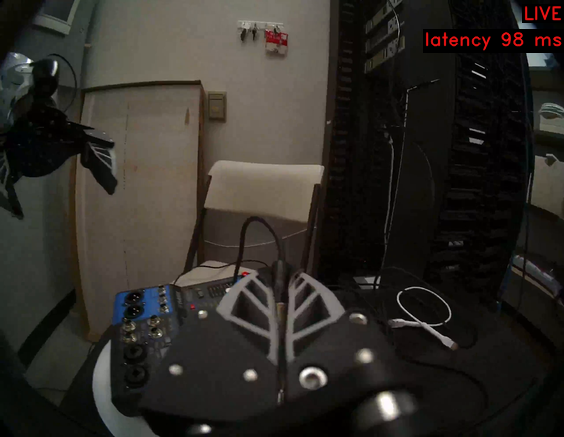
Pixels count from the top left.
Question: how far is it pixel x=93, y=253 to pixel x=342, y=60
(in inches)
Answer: 57 inches.

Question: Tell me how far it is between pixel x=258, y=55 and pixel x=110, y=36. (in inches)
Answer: 31 inches.

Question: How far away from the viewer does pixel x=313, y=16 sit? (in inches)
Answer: 36 inches.

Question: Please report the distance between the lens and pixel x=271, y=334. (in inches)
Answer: 3 inches.

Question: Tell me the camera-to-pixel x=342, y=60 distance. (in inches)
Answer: 34 inches.

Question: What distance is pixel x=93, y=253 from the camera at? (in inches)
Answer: 35 inches.

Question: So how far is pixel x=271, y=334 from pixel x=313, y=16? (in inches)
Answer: 52 inches.

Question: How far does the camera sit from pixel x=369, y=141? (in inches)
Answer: 38 inches.

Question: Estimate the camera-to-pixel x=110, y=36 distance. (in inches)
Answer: 32 inches.

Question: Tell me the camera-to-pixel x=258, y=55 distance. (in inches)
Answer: 37 inches.

